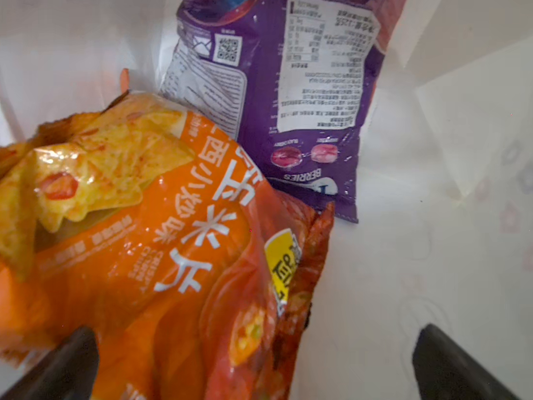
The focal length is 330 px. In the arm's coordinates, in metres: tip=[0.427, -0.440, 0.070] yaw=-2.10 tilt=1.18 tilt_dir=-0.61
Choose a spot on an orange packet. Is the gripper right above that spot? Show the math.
Orange packet: pixel (142, 253)
Going straight down, the gripper lands at: (226, 373)
Offset right in the picture: about -0.039 m
Offset up in the picture: about 0.031 m
Picture right, in the arm's axes = (cos(yaw), sin(yaw)) = (cos(-2.10), sin(-2.10)) = (-0.505, -0.863)
Picture up, in the arm's axes = (-sin(yaw), cos(yaw)) = (0.863, -0.505)
Move = offset right * picture right + offset up * picture up = -0.039 * (-0.505, -0.863) + 0.031 * (0.863, -0.505) = (0.046, 0.018) m
Target = tip + move = (0.427, -0.440) + (0.046, 0.018) = (0.473, -0.422) m
Distance to move = sqrt(0.046^2 + 0.018^2) = 0.049 m
Lined up (within 0.02 m)? 0.049 >= 0.02, so no
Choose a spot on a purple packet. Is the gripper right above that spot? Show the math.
Purple packet: pixel (293, 34)
Going straight down, the gripper lands at: (226, 373)
Offset right in the picture: about 0.016 m
Offset up in the picture: about 0.125 m
Picture right, in the arm's axes = (cos(yaw), sin(yaw)) = (cos(-2.10), sin(-2.10)) = (-0.505, -0.863)
Picture up, in the arm's axes = (-sin(yaw), cos(yaw)) = (0.863, -0.505)
Move = offset right * picture right + offset up * picture up = 0.016 * (-0.505, -0.863) + 0.125 * (0.863, -0.505) = (0.100, -0.077) m
Target = tip + move = (0.427, -0.440) + (0.100, -0.077) = (0.527, -0.517) m
Distance to move = sqrt(0.100^2 + (-0.077)^2) = 0.126 m
Lined up (within 0.02 m)? 0.126 >= 0.02, so no
